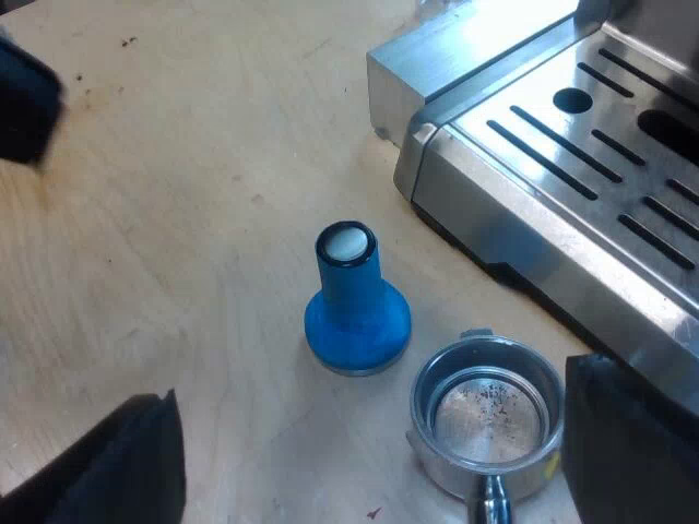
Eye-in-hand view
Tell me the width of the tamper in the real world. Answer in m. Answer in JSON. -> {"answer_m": 0.044}
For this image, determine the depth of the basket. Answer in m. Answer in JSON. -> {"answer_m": 0.277}
